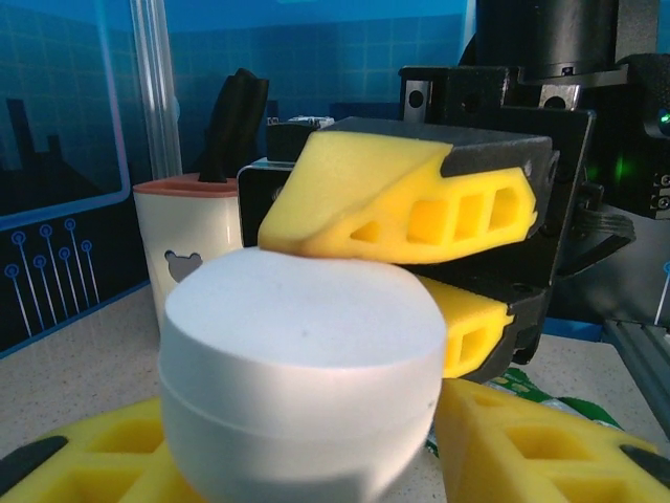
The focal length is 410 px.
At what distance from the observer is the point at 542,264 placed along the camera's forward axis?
12.1 cm

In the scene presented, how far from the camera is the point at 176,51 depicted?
0.68 meters

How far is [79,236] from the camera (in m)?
0.60

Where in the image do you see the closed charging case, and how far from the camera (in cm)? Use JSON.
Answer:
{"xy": [298, 356], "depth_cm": 4.4}

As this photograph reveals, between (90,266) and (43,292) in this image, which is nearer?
(43,292)

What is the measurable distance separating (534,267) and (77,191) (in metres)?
0.65

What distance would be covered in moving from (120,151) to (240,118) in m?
0.32

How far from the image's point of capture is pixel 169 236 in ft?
1.41

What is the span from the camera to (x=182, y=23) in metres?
0.66

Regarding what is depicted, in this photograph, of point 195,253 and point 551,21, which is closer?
point 551,21

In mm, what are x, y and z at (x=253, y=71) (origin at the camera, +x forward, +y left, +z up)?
(644, 129, 284)

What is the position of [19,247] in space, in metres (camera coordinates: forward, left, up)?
(0.525, 0.411, 0.004)

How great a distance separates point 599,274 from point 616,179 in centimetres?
44.1

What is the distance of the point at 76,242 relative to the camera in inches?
23.71

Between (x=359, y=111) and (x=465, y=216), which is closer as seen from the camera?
(x=465, y=216)

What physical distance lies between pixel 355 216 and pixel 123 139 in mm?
704

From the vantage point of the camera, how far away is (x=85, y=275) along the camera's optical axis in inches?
24.43

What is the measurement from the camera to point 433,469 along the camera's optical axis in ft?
1.09
